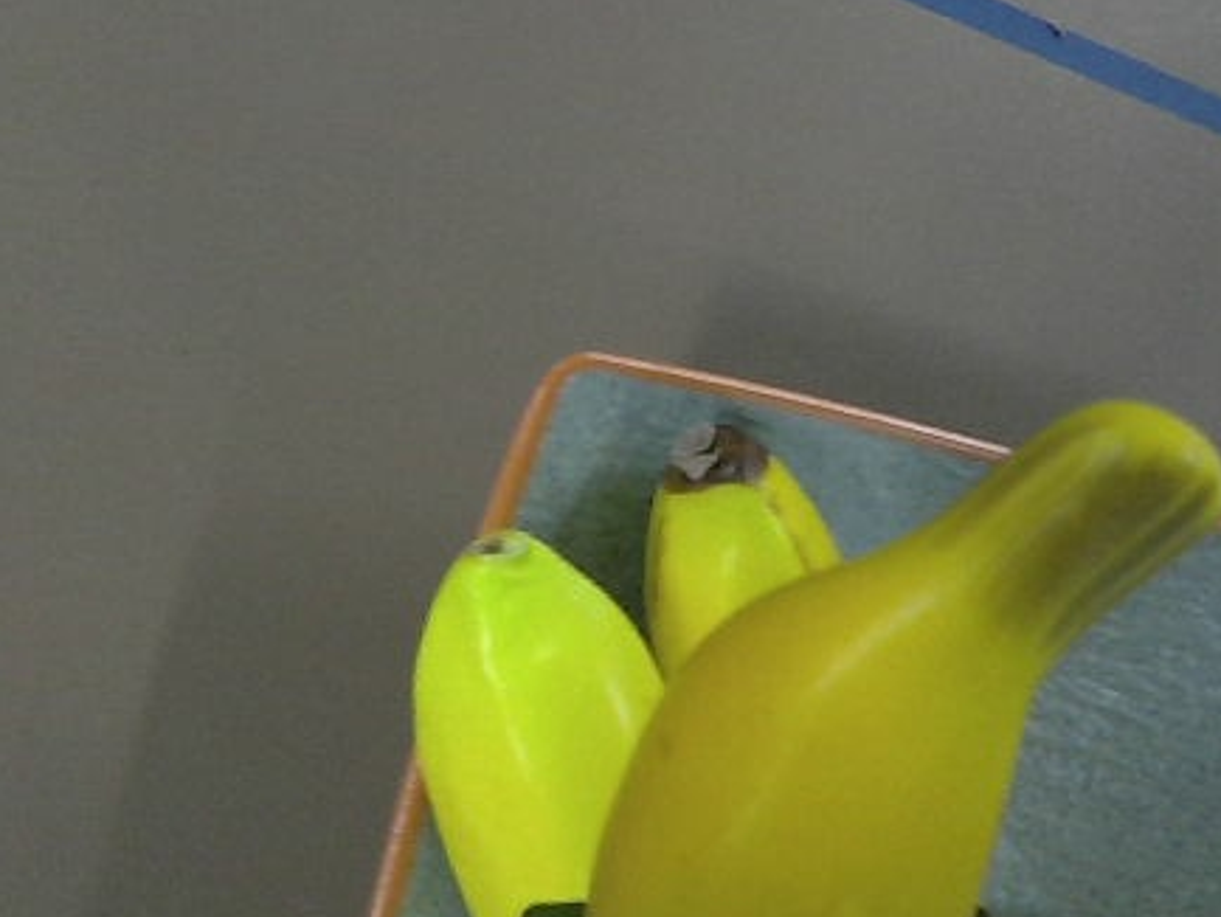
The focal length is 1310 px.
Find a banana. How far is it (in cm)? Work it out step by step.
Location: (535, 673)
Opposite edges: (459, 881), (573, 570)
Apparent size = √((573 − 459)² + (881 − 570)²) = 331 px
True size ≈ 4.8 cm
Depth = focal length × true size / apparent size = 1310 × 4.8 / 331 = 19.0 cm
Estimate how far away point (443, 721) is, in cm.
19.1
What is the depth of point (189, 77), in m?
0.270
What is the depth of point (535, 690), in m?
0.187
